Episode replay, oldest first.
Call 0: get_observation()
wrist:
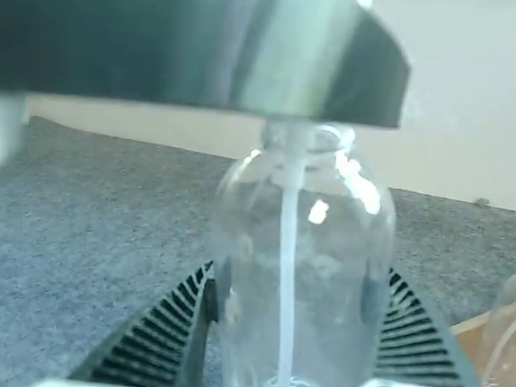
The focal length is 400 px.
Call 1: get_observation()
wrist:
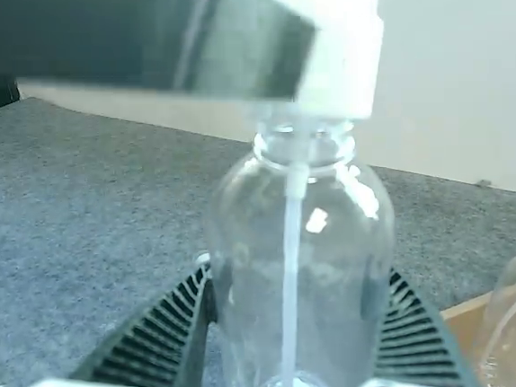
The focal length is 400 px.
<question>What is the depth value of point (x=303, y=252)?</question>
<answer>4 in</answer>
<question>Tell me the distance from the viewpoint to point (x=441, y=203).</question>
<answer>16 in</answer>
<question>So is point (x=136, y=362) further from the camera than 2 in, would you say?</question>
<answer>Yes</answer>
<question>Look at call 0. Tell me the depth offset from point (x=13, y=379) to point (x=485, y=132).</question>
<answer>6 in</answer>
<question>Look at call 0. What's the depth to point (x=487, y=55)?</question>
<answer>15 in</answer>
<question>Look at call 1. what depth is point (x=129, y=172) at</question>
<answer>19 in</answer>
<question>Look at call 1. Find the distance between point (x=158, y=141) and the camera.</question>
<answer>22 in</answer>
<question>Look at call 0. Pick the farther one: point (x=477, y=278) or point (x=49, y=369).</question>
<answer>Point (x=477, y=278)</answer>
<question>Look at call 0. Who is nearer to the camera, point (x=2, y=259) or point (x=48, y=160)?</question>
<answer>Point (x=2, y=259)</answer>
